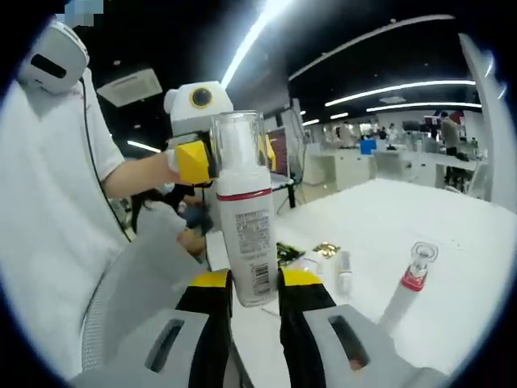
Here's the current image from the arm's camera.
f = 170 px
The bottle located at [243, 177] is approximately 3 cm in width.
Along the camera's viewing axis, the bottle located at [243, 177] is 8 cm out.
